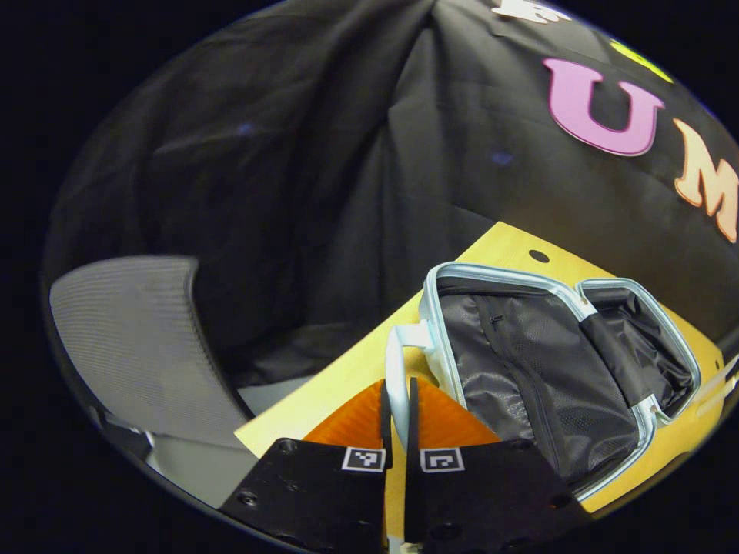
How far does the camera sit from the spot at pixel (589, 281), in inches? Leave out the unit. 10.9
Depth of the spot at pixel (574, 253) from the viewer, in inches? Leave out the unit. 18.6
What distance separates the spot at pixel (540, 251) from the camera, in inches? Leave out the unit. 18.9
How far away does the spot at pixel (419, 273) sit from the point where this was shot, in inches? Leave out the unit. 32.5
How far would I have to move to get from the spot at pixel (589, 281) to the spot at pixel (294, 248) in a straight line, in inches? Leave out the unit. 25.4
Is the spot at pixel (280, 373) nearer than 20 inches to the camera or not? no
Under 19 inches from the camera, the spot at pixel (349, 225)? no
